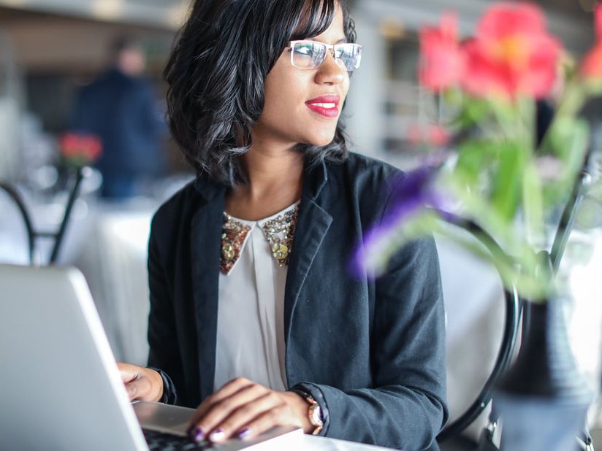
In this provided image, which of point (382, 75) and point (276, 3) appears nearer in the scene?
point (276, 3)

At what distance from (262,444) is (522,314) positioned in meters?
0.61

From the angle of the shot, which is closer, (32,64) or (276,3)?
(276,3)

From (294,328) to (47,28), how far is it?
1360cm

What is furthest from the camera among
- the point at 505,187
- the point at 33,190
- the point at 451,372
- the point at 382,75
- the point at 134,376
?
the point at 382,75

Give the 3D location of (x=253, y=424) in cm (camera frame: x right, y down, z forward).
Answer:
(-5, 19, 82)

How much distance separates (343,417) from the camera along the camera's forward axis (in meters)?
0.96

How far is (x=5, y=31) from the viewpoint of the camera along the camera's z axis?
13316mm

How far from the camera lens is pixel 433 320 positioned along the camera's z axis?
45.2 inches

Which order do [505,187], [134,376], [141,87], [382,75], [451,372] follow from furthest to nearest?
[382,75]
[141,87]
[451,372]
[134,376]
[505,187]

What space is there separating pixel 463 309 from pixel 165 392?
0.85 metres

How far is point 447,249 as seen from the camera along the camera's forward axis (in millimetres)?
1851

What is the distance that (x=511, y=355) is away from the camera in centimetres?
122

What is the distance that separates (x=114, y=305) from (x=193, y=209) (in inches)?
64.1

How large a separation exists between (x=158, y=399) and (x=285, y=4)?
579 millimetres

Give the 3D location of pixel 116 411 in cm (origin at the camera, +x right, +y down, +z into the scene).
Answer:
(-14, 14, 66)

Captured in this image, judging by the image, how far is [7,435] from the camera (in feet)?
2.52

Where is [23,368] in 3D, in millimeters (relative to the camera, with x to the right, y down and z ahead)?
(-227, 117, 695)

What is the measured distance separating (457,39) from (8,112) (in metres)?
7.66

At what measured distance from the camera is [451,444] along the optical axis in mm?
1978

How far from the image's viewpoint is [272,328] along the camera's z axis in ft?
4.05

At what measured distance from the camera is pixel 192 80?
1.34 m

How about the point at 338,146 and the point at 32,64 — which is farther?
the point at 32,64
